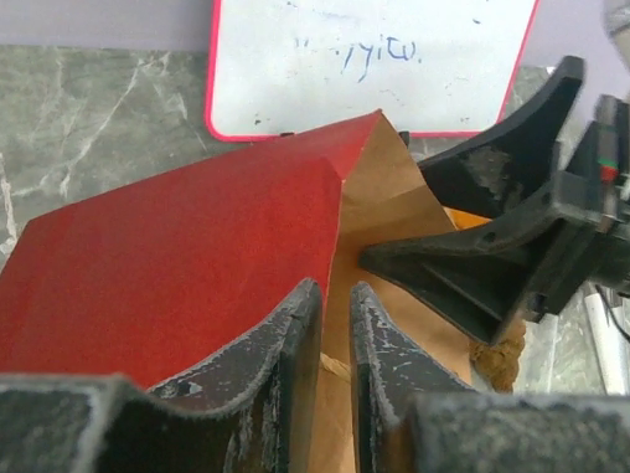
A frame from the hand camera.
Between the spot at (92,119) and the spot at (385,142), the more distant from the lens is the spot at (92,119).
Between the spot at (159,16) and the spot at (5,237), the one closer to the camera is the spot at (5,237).
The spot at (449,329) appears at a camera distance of 29.6 centimetres.
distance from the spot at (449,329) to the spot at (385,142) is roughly 11.5 centimetres
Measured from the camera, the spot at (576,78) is 23.3 centimetres away.
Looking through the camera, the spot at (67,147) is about 48.0 centimetres away.
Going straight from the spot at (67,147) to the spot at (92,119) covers 3.8 centimetres.
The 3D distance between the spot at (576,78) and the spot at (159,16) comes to 43.9 centimetres.
